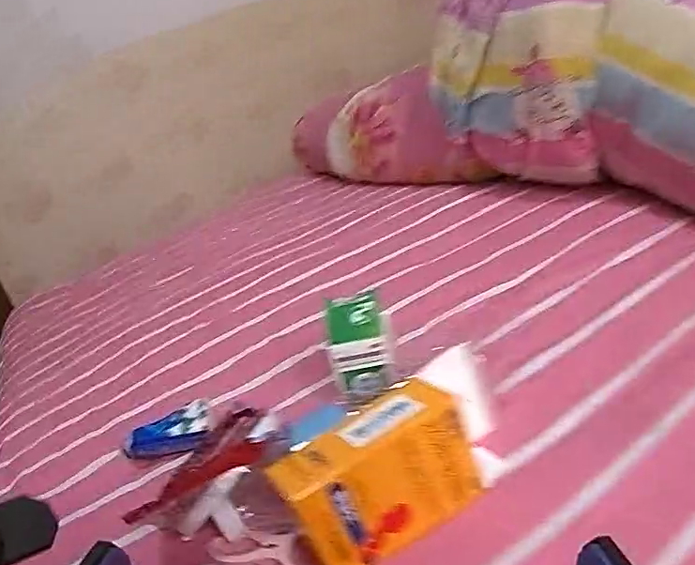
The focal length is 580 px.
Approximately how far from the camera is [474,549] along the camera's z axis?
0.29 meters

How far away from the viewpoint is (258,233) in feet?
3.59

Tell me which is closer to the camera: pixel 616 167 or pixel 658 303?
pixel 658 303

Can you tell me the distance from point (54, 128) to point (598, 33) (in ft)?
4.84

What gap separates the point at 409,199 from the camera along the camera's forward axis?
0.96m

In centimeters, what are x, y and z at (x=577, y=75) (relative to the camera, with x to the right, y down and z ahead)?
(27.1, -26.0, 63.4)

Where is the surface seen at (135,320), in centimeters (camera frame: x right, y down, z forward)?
(-32.1, 4.9, 83.8)

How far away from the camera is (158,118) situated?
5.486 ft

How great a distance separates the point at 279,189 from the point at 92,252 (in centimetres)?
63.6

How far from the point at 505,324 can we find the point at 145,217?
1436 millimetres

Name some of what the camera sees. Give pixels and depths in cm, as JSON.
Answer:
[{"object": "pink pillow", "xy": [381, 135], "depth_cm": 107.6}, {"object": "blue wrapper", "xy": [170, 431], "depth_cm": 46.2}, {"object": "orange box", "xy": [381, 482], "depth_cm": 30.0}, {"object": "red wrapper", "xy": [207, 469], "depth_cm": 32.1}, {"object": "folded pastel quilt", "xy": [662, 60], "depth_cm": 54.4}]

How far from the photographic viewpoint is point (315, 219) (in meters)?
1.06

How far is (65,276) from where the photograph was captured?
161.0 cm

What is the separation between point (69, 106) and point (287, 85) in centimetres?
70.3

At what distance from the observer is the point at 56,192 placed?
155.6cm

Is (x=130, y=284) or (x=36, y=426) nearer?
(x=36, y=426)

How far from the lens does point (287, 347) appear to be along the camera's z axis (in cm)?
59.6

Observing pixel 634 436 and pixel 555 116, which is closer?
pixel 634 436
